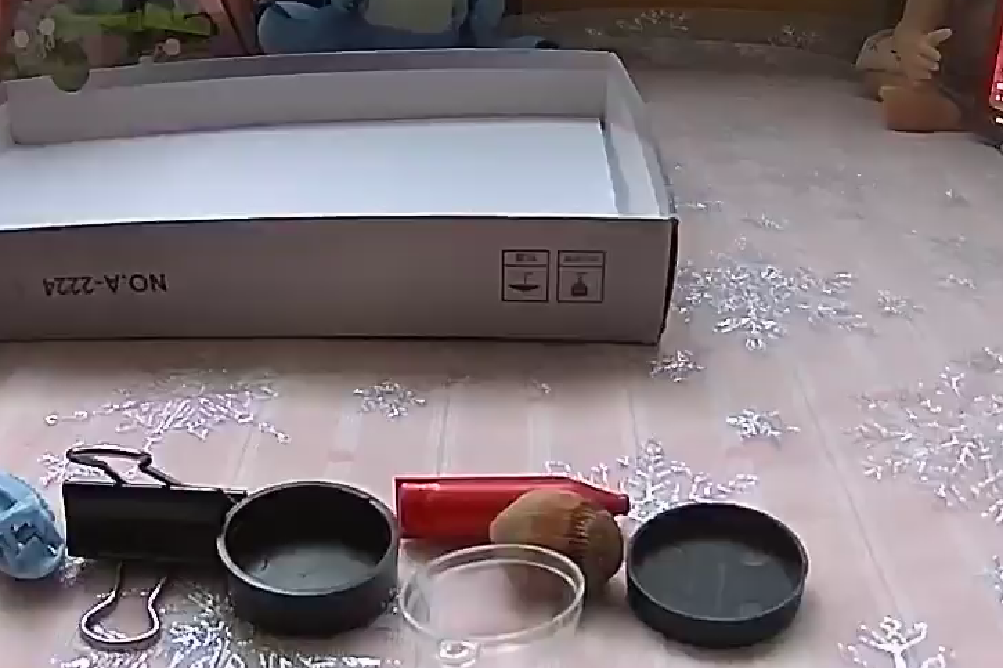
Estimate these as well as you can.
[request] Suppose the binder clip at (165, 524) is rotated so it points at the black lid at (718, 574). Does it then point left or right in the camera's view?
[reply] right
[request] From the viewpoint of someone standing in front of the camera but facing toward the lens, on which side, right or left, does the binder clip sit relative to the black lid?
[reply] right
